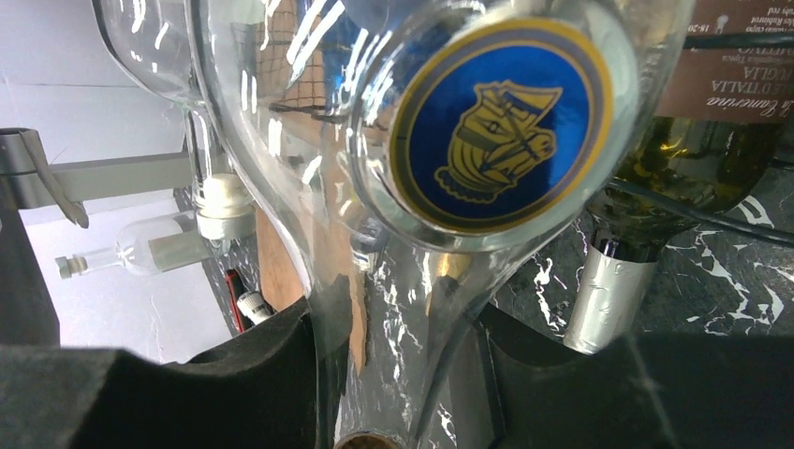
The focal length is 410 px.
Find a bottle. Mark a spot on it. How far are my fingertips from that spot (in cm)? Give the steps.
Where the fingertips would meet: at (392, 280), depth ≈ 14.9 cm
Bottle: at (161, 243), depth ≈ 68.4 cm
Forward = object depth − fingertip depth = 68.4 − 14.9 = 53.5 cm
Right of the fingertips ≈ -39.9 cm
Down from the fingertips ≈ 0.6 cm
Total distance = √(forward² + right² + down²) = √(53.5² + (-39.9)² + 0.6²) = 66.7 cm
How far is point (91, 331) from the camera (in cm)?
79.6
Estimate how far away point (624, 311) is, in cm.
18.4
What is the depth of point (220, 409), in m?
0.048
